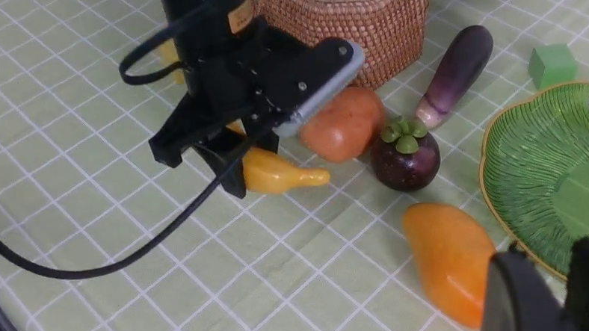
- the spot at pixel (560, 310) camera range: 9.2 centimeters
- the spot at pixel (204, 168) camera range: 67.3 centimeters
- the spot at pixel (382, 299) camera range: 57.2 centimeters
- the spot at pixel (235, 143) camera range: 49.5 centimeters
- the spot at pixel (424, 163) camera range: 60.9 centimeters
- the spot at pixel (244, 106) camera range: 48.2 centimeters
